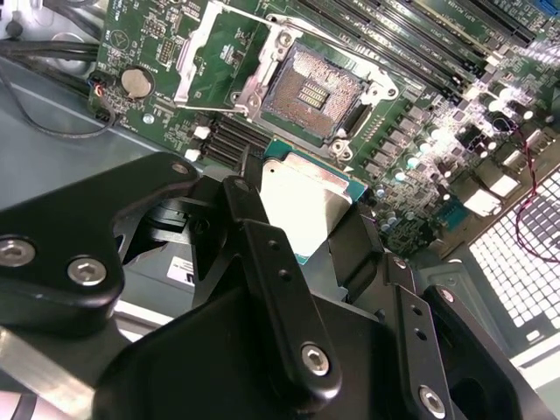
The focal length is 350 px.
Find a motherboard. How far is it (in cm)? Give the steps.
Position in the image: (416, 100)
Edge pixels: (127, 128), (554, 128)
Apparent span = 554 - 127 = 427 px
Actual span ~ 31.2 cm
Distance from the camera = focal length * actual span / apparent span = 350 * 31.2 / 427 = 25.6 cm
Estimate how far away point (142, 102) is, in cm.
25.3
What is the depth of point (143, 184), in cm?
9.3
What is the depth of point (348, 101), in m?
0.24
